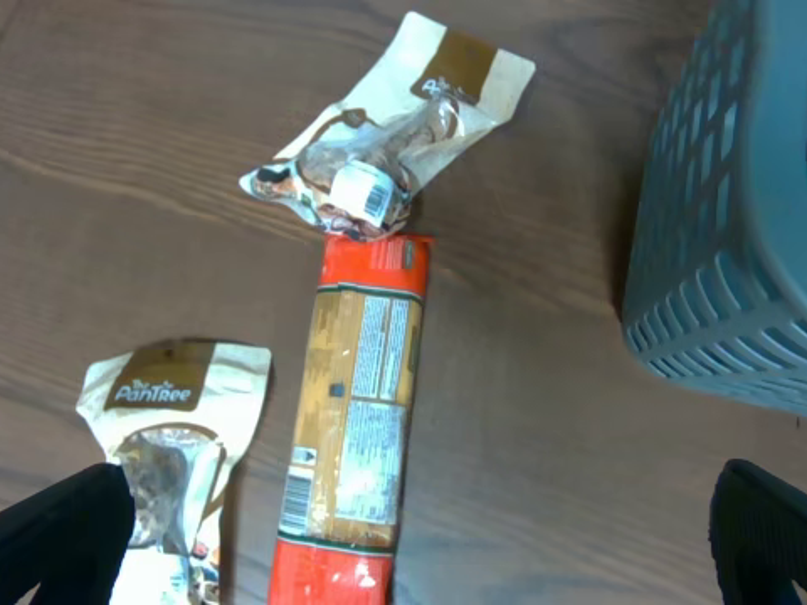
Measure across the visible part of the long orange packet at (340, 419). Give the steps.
Physical span ≈ 8.0 cm
Endpoints: (298, 414), (406, 429)
Apparent span = √((406 − 298)² + (429 − 414)²) = 109 px
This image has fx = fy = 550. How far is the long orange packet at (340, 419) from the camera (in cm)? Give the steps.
Depth = focal length × physical span / apparent span = 550 × 8.0 / 109 = 40.4 cm
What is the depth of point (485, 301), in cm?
44.0
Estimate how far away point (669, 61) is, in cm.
48.5
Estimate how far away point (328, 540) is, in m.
0.37
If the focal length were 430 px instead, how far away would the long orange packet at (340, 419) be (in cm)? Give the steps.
Depth = focal length × physical span / apparent span = 430 × 8.0 / 109 = 31.6 cm
